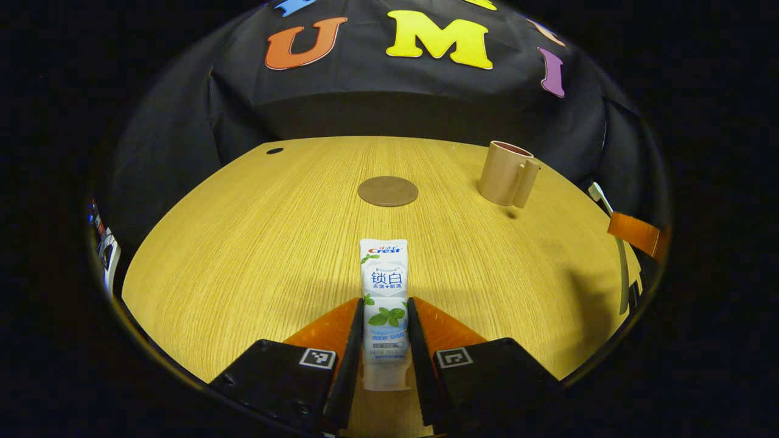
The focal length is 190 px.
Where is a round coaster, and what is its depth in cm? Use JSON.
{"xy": [382, 190], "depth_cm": 29.3}
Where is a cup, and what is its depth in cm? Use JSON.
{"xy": [509, 172], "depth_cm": 22.8}
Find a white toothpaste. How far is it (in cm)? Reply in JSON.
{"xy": [382, 253], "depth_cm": 14.2}
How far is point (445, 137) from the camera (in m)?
0.56
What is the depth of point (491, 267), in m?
0.18
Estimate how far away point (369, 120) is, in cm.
51.9
